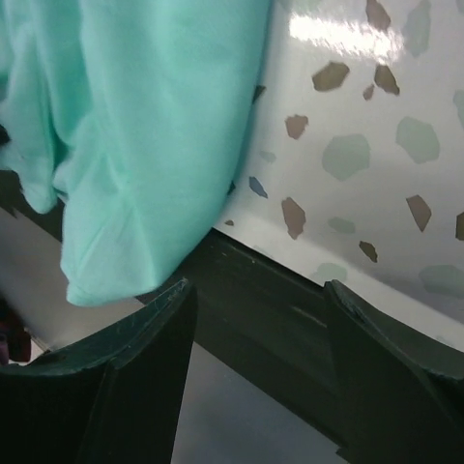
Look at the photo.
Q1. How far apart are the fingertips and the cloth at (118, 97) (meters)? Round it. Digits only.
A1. 0.09

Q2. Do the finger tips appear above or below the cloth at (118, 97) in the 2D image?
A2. below

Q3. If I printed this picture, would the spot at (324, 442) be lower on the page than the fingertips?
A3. yes

